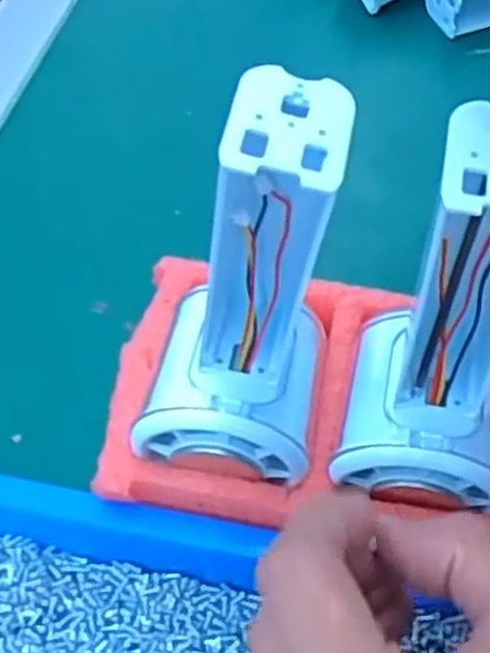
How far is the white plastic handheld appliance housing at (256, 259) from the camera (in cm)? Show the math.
Opposite edges: (280, 65), (201, 458)
Physical span ≈ 10.9 cm
Span in the image = √((280 - 201)² + (458 - 65)²) = 401 px
Focal length ≈ 800 px
Depth = focal length · physical span / span in the image = 800 · 10.9 / 401 = 21.7 cm
